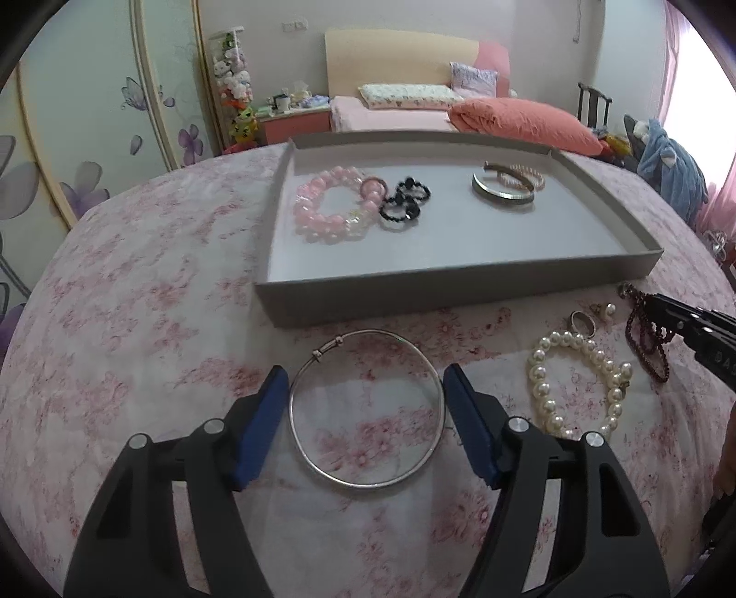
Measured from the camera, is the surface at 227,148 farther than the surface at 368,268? Yes.
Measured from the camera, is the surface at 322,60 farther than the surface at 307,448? Yes.
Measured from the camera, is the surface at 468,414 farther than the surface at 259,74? No.
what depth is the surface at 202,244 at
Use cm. 19.6cm.
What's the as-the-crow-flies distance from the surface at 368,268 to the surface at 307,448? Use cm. 10.8cm.
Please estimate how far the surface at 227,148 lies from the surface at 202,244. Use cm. 212.7cm.
